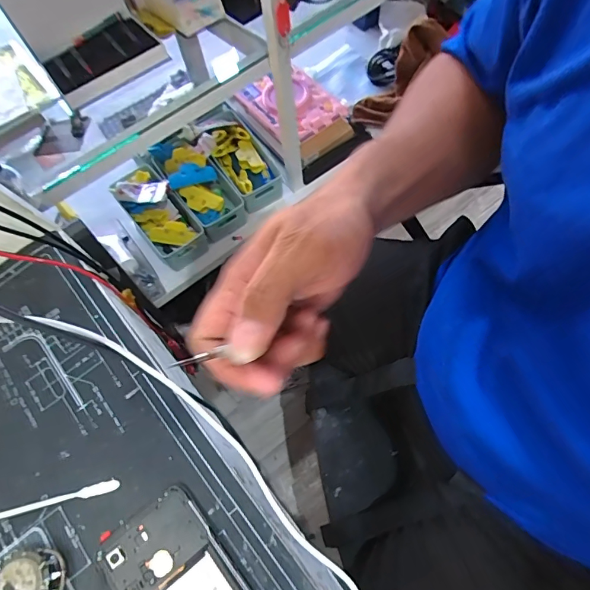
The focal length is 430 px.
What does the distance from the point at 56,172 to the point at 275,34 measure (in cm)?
39.7

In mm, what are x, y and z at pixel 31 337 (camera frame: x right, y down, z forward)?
(-216, 37, 359)

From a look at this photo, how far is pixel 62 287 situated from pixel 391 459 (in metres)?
0.432

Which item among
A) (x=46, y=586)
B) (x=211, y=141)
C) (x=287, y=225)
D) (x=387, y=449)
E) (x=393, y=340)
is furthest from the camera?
(x=211, y=141)

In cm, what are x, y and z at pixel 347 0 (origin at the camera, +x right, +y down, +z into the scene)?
(9.1, -50.0, 79.5)

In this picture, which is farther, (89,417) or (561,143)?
(89,417)

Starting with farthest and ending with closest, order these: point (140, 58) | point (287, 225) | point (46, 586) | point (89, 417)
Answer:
1. point (140, 58)
2. point (89, 417)
3. point (46, 586)
4. point (287, 225)

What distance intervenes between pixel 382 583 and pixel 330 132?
90.6 centimetres

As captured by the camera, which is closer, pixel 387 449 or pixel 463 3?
pixel 387 449

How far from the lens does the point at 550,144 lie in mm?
236

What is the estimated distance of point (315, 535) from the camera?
0.933 m

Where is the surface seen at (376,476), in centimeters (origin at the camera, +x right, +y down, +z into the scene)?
(10.7, 23.8, 54.4)

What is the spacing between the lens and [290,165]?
0.982 metres

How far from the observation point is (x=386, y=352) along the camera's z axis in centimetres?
49.7

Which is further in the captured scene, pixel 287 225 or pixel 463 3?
pixel 463 3

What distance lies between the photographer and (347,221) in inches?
9.08

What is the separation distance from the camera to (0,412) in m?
0.331

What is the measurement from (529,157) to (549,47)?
0.175ft

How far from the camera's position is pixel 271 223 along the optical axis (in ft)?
0.757

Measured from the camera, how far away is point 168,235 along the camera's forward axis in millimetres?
900

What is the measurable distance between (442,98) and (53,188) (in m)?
0.566

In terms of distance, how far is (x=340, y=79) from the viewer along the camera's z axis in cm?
115.5

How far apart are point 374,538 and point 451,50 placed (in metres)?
0.499
